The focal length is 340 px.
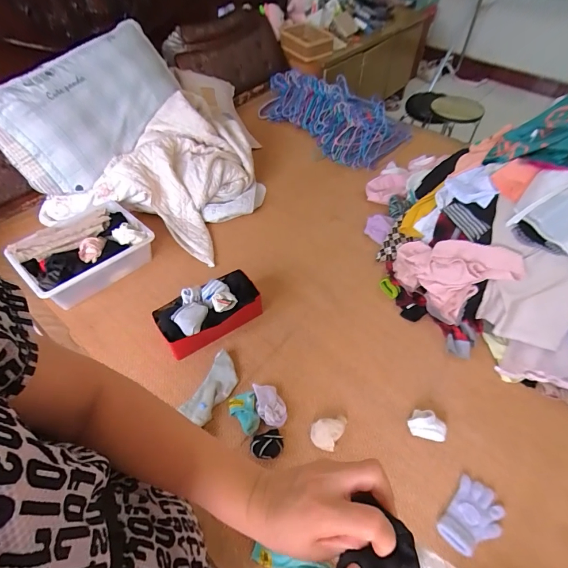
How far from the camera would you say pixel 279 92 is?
1774 millimetres

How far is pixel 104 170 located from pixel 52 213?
244mm

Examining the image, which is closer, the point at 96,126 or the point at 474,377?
the point at 474,377

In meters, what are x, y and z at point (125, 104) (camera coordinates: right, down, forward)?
(-0.593, -0.671, 1.278)

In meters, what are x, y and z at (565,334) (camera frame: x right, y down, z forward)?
(0.712, 0.128, 0.859)

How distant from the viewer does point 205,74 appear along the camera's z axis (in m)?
1.583

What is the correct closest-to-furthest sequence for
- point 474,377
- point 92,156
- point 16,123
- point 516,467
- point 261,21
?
point 516,467 → point 474,377 → point 16,123 → point 92,156 → point 261,21

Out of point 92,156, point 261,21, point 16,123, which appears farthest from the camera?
point 261,21

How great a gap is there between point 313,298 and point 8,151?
1.150m

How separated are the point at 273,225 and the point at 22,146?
2.874ft

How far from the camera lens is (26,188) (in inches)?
49.49

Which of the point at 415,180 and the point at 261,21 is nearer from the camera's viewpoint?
the point at 415,180

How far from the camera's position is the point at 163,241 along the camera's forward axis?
1.203 meters

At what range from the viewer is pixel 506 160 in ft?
3.129

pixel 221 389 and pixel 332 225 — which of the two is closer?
pixel 221 389

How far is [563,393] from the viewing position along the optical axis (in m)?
0.845

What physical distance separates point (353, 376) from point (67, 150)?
3.955 ft

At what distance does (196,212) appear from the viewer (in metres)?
1.243

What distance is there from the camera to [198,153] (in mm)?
1284

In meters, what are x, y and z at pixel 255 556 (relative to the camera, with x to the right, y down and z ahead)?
(-0.054, 0.525, 0.659)

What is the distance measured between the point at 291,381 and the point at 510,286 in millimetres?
629

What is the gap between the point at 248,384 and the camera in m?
0.882

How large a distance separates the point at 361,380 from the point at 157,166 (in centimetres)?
98.0
